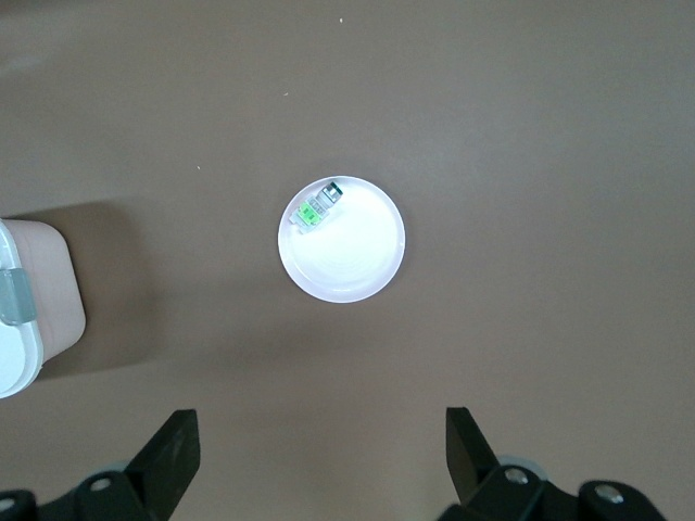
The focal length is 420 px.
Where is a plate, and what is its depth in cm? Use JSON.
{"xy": [345, 259], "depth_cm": 62.9}
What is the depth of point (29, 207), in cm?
63.1
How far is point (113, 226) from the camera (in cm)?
63.2
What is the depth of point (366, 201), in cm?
61.8
